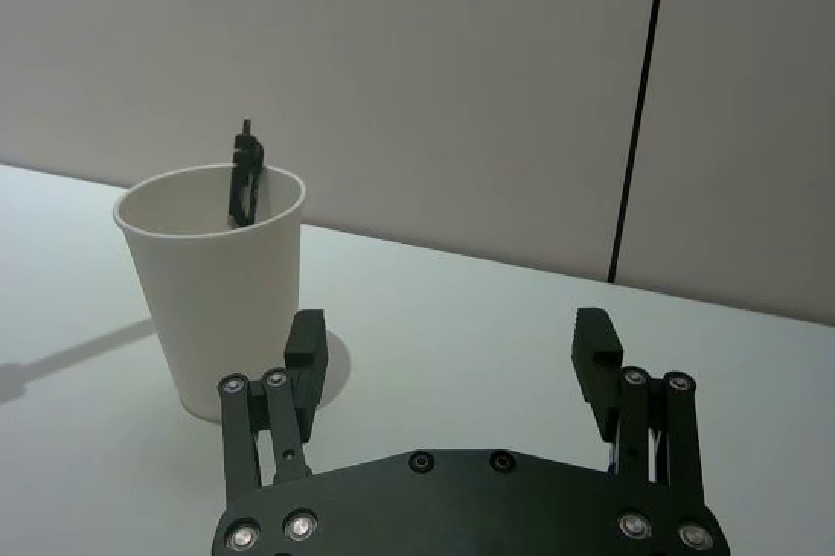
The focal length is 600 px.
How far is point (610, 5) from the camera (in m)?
0.368
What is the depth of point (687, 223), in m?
0.404
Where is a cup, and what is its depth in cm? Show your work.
Location: (218, 284)
Endpoints: (151, 311), (299, 258)
Size in pixels = √((299 − 151)² + (311 − 258)²) = 157 px
Real size ≈ 7.1 cm
Depth = focal length × real size / size in pixels = 600 × 7.1 / 157 = 27.1 cm
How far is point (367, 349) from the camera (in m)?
0.361
